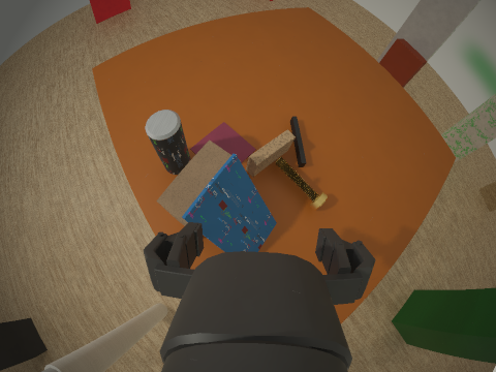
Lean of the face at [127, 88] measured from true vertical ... 90 deg
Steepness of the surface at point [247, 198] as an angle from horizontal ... 55 deg
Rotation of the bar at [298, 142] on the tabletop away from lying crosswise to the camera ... 85 deg
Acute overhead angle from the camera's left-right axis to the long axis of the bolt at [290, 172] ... 47 deg
